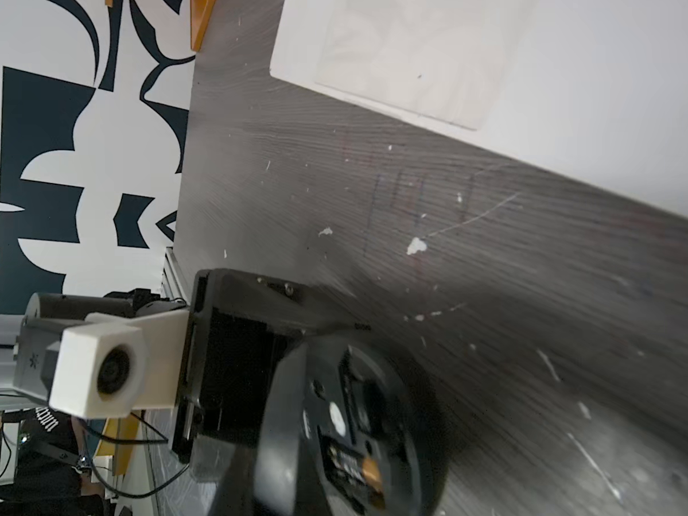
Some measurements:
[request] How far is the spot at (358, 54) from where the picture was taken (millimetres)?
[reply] approx. 205 mm
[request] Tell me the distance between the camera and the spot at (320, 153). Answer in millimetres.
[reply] approx. 248 mm
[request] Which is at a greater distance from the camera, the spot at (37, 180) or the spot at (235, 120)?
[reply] the spot at (37, 180)
